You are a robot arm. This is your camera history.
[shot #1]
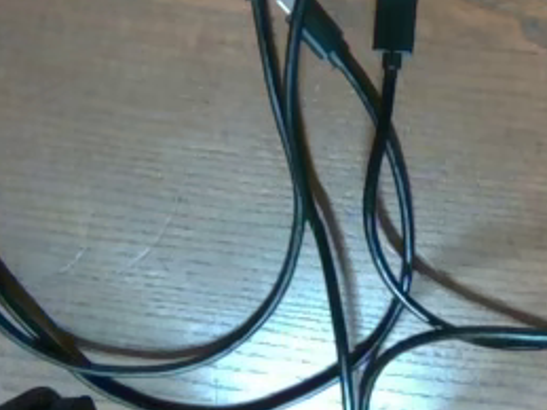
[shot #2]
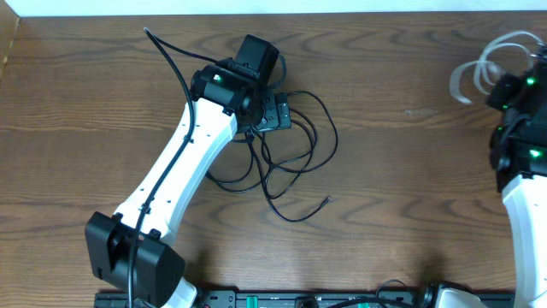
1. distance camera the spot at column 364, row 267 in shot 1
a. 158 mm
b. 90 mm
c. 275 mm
c. 275 mm
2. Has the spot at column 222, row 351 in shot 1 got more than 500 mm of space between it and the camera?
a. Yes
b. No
b. No
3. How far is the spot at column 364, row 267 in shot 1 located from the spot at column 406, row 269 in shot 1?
17 mm.
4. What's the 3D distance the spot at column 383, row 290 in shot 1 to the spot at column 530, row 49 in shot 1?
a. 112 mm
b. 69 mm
a. 112 mm
